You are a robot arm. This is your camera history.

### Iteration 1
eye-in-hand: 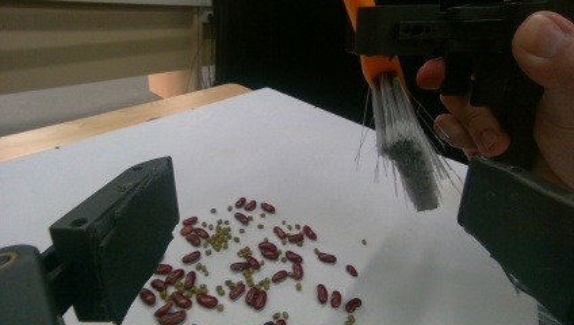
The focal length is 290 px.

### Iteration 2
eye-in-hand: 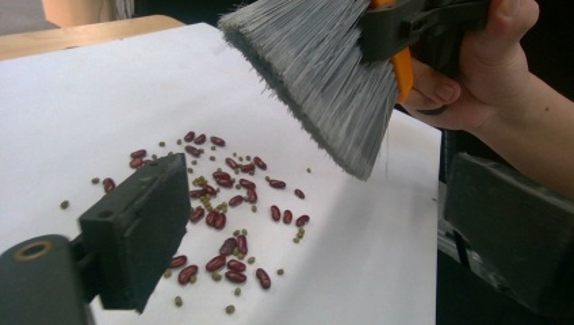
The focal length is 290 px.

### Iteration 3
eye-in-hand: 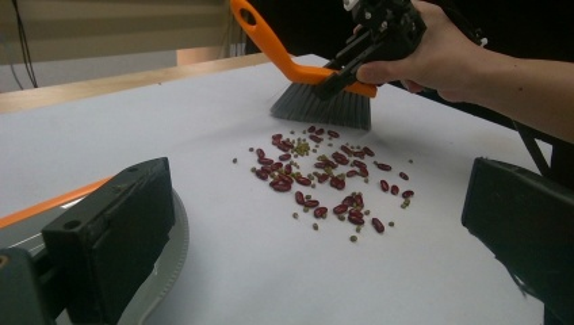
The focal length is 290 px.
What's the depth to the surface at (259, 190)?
0.281m.
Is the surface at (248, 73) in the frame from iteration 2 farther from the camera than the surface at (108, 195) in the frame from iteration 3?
Yes.
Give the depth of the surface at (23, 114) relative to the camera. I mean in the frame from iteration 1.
1.257m.
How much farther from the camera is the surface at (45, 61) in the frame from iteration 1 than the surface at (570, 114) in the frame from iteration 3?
0.928m.
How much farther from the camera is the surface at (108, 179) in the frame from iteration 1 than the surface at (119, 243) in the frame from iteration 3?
0.255m.
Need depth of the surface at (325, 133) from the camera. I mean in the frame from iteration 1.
0.488m.
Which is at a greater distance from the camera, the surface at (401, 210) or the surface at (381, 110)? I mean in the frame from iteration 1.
The surface at (401, 210).
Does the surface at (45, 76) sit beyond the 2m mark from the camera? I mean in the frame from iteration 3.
No.
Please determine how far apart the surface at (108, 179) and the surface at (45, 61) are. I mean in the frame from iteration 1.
1.277m.
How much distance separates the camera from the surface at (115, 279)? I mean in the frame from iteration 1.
0.062m.
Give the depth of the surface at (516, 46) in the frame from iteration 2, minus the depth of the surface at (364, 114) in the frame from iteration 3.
-0.248m.
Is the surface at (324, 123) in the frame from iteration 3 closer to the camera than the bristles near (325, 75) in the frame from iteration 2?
No.
